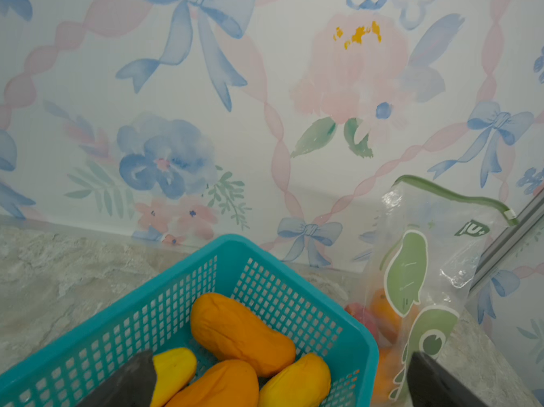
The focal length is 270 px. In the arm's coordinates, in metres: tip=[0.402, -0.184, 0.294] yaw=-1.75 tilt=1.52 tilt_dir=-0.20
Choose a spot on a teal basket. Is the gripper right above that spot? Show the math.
Teal basket: pixel (17, 405)
Going straight down, the gripper lands: below the picture
Error right in the picture ≈ -0.141 m
Error up in the picture ≈ 0.052 m
Picture right, in the arm's axes = (cos(yaw), sin(yaw)) = (cos(-1.75), sin(-1.75)) = (-0.178, -0.984)
Picture up, in the arm's axes = (-sin(yaw), cos(yaw)) = (0.984, -0.178)
Move = error right × picture right + error up × picture up = -0.141 × (-0.178, -0.984) + 0.052 × (0.984, -0.178) = (0.076, 0.129) m
Target = tip + move = (0.402, -0.184) + (0.076, 0.129) = (0.478, -0.055) m
Length of the move = √(0.076² + 0.129²) = 0.150 m
Lined up (within 0.02 m)? 0.150 ≥ 0.02, so no
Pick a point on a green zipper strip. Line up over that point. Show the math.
Green zipper strip: pixel (416, 182)
Going straight down, the gripper lands: below the picture
Error right in the picture ≈ 0.176 m
Error up in the picture ≈ 0.253 m
Picture right, in the arm's axes = (cos(yaw), sin(yaw)) = (cos(-1.75), sin(-1.75)) = (-0.178, -0.984)
Picture up, in the arm's axes = (-sin(yaw), cos(yaw)) = (0.984, -0.178)
Move = error right × picture right + error up × picture up = 0.176 × (-0.178, -0.984) + 0.253 × (0.984, -0.178) = (0.218, -0.218) m
Target = tip + move = (0.402, -0.184) + (0.218, -0.218) = (0.620, -0.402) m
Length of the move = √(0.218² + (-0.218)²) = 0.308 m
Lined up already (within 0.02 m)? 0.308 ≥ 0.02, so no
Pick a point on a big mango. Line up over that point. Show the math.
Big mango: pixel (230, 331)
Going straight down, the gripper lands: below the picture
Error right in the picture ≈ 0.011 m
Error up in the picture ≈ 0.170 m
Picture right, in the arm's axes = (cos(yaw), sin(yaw)) = (cos(-1.75), sin(-1.75)) = (-0.178, -0.984)
Picture up, in the arm's axes = (-sin(yaw), cos(yaw)) = (0.984, -0.178)
Move = error right × picture right + error up × picture up = 0.011 × (-0.178, -0.984) + 0.170 × (0.984, -0.178) = (0.165, -0.041) m
Target = tip + move = (0.402, -0.184) + (0.165, -0.041) = (0.567, -0.225) m
Length of the move = √(0.165² + (-0.041)²) = 0.170 m
Lined up already (within 0.02 m)? 0.170 ≥ 0.02, so no
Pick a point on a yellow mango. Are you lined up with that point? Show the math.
Yellow mango: pixel (295, 392)
Going straight down, the gripper lands: below the picture
Error right in the picture ≈ 0.101 m
Error up in the picture ≈ 0.121 m
Picture right, in the arm's axes = (cos(yaw), sin(yaw)) = (cos(-1.75), sin(-1.75)) = (-0.178, -0.984)
Picture up, in the arm's axes = (-sin(yaw), cos(yaw)) = (0.984, -0.178)
Move = error right × picture right + error up × picture up = 0.101 × (-0.178, -0.984) + 0.121 × (0.984, -0.178) = (0.101, -0.121) m
Target = tip + move = (0.402, -0.184) + (0.101, -0.121) = (0.503, -0.305) m
Length of the move = √(0.101² + (-0.121)²) = 0.158 m
Lined up (within 0.02 m)? 0.158 ≥ 0.02, so no
